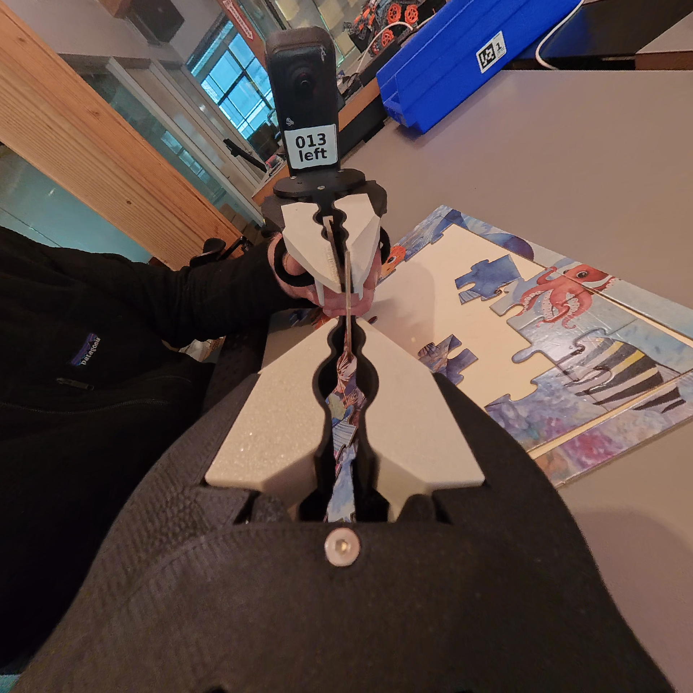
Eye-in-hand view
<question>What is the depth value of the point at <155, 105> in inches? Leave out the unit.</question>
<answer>141.2</answer>
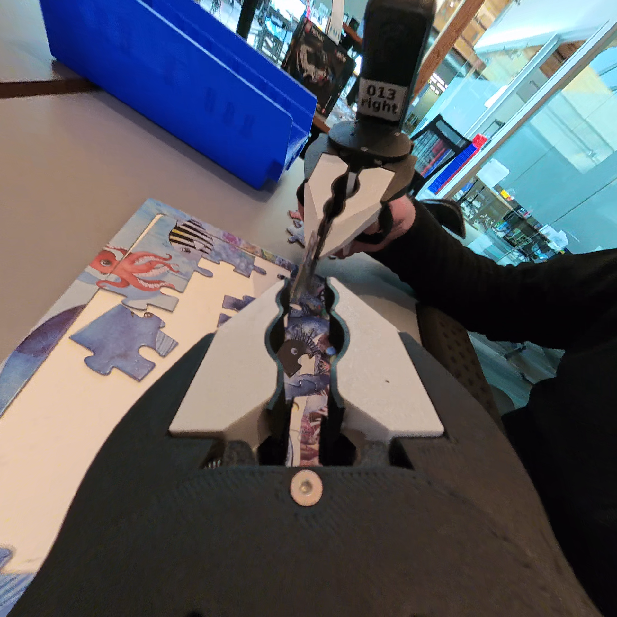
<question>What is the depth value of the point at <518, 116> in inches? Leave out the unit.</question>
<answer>121.5</answer>
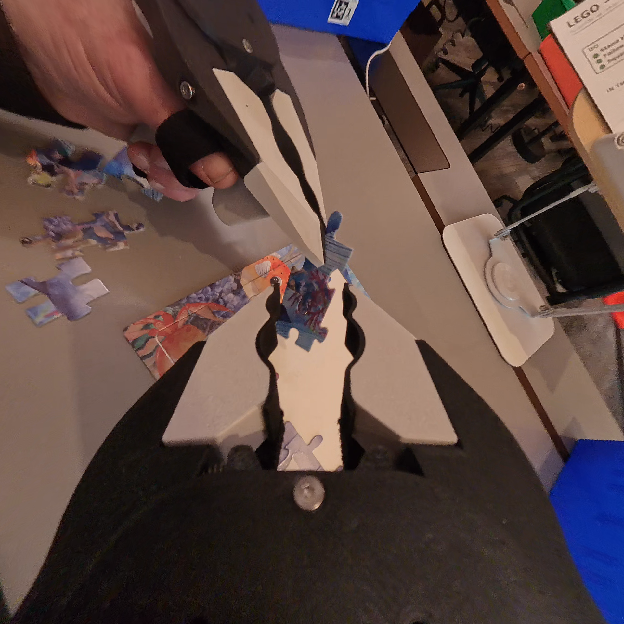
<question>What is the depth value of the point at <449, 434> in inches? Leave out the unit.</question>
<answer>2.5</answer>
